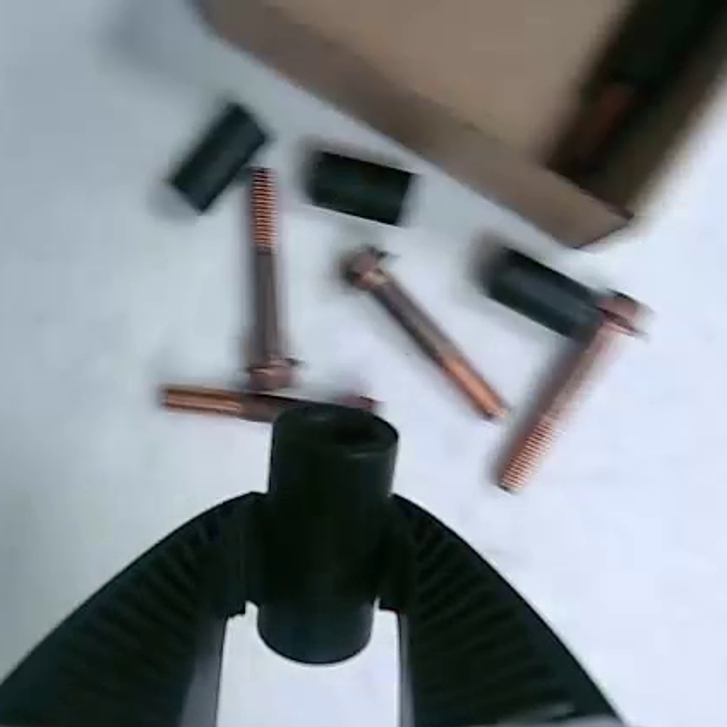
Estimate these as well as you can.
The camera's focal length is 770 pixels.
Estimate the true distance between the bolt at (558, 398) and the cardboard box at (472, 72). Answer in mm. Leave out the unit.
110
In the real world, how long is the upright black sleeve in mm? Leave out the unit.
43
How far from the camera would you say the bolt is in mm? Leave out the unit.
255
How wide must the gripper open to fit around the upright black sleeve in mm? Leave out the unit.
22
